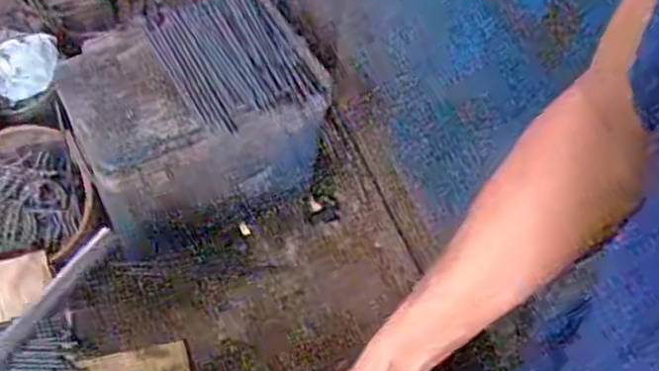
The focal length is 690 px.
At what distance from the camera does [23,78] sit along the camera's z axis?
5.132ft

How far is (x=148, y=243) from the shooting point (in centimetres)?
137.5

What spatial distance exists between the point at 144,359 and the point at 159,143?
46.0 centimetres

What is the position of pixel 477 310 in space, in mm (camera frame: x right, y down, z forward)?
(100, 86, 493)

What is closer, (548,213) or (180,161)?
(548,213)

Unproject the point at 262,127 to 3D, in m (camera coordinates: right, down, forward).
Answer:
(-0.129, -0.112, 1.324)

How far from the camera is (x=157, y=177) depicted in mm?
1273

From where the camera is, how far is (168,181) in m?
1.293

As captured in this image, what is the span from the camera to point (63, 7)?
6.332 ft

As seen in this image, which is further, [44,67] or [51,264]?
[44,67]

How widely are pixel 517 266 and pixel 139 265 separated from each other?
105.0 centimetres

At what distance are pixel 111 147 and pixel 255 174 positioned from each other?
0.317 m

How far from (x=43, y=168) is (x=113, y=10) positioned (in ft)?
2.840

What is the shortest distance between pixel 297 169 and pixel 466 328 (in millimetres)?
977

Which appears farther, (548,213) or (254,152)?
(254,152)

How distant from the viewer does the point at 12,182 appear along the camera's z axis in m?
1.333

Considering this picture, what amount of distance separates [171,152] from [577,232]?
0.909 meters

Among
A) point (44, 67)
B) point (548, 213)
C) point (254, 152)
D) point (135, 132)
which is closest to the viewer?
point (548, 213)

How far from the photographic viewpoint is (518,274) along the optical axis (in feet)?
1.578

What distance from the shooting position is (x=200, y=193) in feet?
4.464

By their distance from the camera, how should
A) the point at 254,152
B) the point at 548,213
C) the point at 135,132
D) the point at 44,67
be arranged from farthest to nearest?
1. the point at 44,67
2. the point at 254,152
3. the point at 135,132
4. the point at 548,213

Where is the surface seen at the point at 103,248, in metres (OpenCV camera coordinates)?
(-0.448, 0.126, 1.333)

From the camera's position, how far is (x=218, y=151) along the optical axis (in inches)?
51.72
